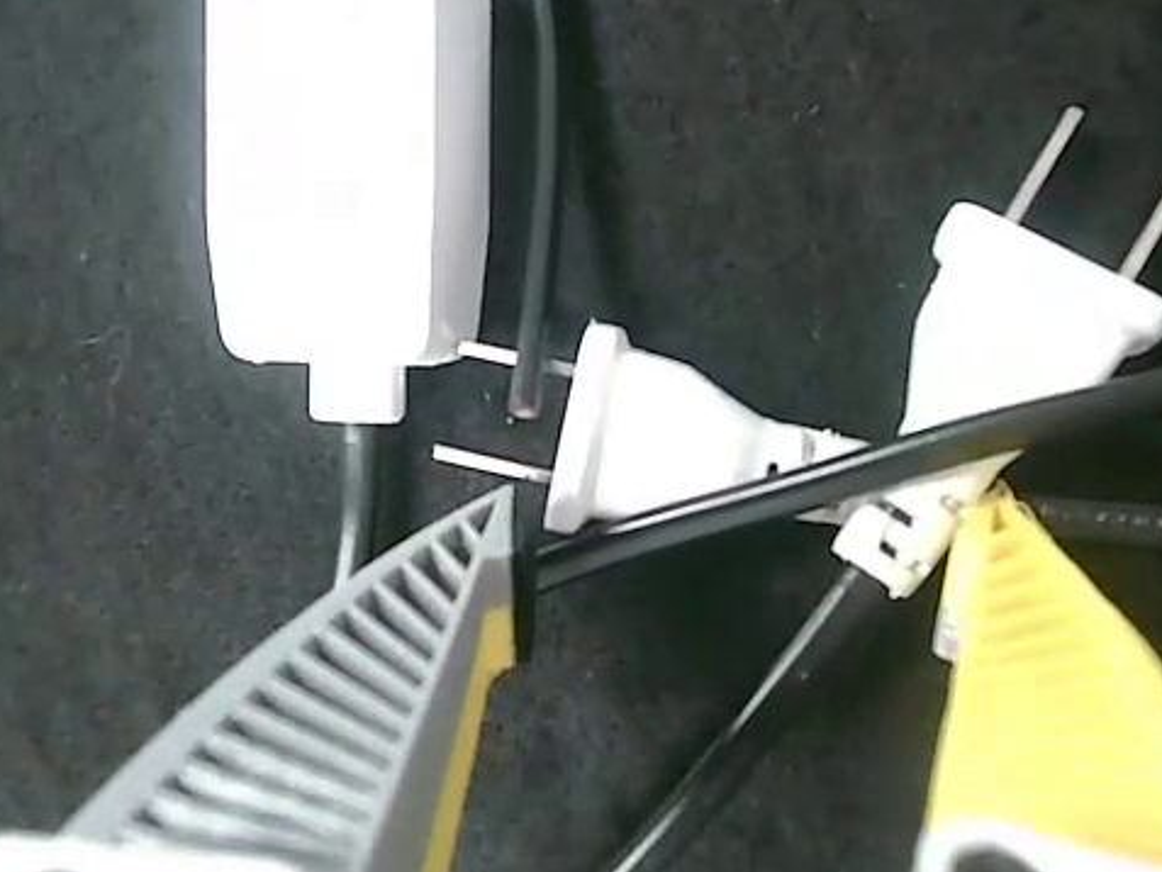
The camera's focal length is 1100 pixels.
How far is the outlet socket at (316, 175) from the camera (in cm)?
12.8
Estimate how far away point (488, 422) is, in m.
0.14
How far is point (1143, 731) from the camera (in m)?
0.09
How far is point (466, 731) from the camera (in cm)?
10.2
